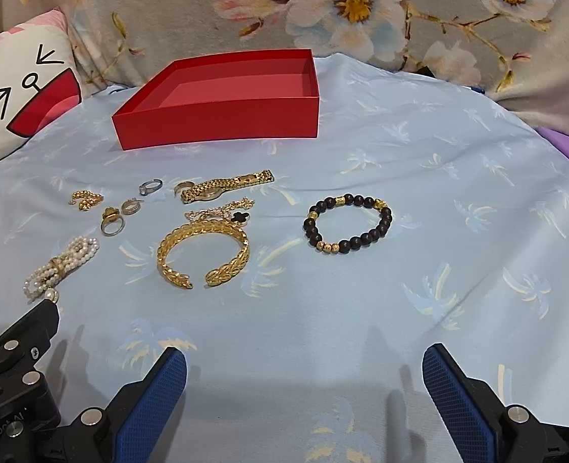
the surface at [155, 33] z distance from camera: 52 centimetres.
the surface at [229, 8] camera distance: 49 centimetres.
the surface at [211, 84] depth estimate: 49 centimetres.
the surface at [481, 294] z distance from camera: 16 centimetres.
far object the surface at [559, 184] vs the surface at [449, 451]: The surface at [559, 184].
